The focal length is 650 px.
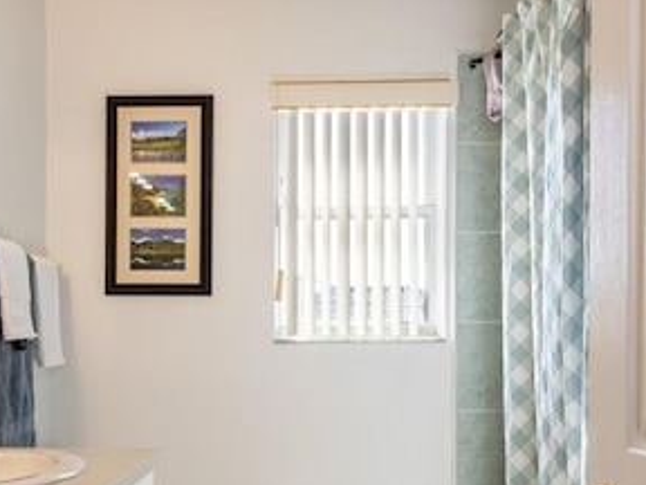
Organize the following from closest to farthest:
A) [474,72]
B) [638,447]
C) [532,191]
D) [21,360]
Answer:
[638,447], [21,360], [532,191], [474,72]

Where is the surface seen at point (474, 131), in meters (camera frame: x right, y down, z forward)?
(0.50, -0.36, 2.33)

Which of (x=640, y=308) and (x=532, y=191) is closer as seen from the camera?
(x=640, y=308)

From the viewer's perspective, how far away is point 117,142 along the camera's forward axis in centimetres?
227

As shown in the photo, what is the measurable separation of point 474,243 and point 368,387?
0.60 metres

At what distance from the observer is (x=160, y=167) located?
2259mm

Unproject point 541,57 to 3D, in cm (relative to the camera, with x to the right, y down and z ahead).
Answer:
(59, -49, 193)

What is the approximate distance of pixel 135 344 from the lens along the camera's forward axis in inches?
86.0

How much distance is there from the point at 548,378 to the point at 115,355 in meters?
1.39

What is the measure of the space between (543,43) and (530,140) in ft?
0.84

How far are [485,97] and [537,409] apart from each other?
107cm

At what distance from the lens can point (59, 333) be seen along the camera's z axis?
6.37 ft

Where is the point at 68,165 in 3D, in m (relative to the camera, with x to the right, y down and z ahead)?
(-0.91, -0.27, 2.27)

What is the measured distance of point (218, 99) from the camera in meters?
2.31

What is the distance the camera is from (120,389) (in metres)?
2.16

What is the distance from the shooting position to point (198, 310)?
7.25ft

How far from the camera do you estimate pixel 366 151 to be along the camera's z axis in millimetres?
2337

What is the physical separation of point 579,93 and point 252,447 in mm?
1434

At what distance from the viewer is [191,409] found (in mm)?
2160

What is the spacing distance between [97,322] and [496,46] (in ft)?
5.36

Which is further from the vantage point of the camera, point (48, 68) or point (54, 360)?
point (48, 68)

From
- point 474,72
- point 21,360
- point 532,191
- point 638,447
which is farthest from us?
point 474,72
